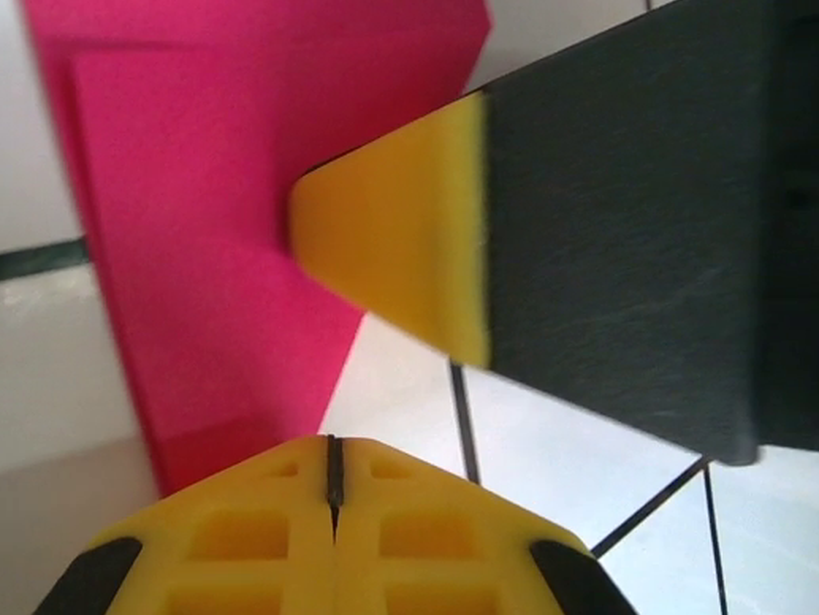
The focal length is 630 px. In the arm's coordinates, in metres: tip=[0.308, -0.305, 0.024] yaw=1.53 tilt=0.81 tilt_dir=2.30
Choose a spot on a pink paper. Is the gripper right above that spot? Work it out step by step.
Pink paper: at (257, 15)
Spot straight below the gripper: (281, 448)
Offset right in the picture: about -0.007 m
Offset up in the picture: about 0.073 m
Picture right, in the arm's axes = (cos(yaw), sin(yaw)) = (cos(1.53), sin(1.53)) = (0.041, 0.999)
Picture up, in the arm's axes = (-sin(yaw), cos(yaw)) = (-0.999, 0.041)
Move = offset right * picture right + offset up * picture up = -0.007 * (0.041, 0.999) + 0.073 * (-0.999, 0.041) = (-0.073, -0.004) m
New position = tip + move = (0.308, -0.305) + (-0.073, -0.004) = (0.235, -0.309) m
Length of the move = sqrt((-0.073)^2 + (-0.004)^2) = 0.073 m
Lined up (within 0.02 m)? 0.073 >= 0.02, so no
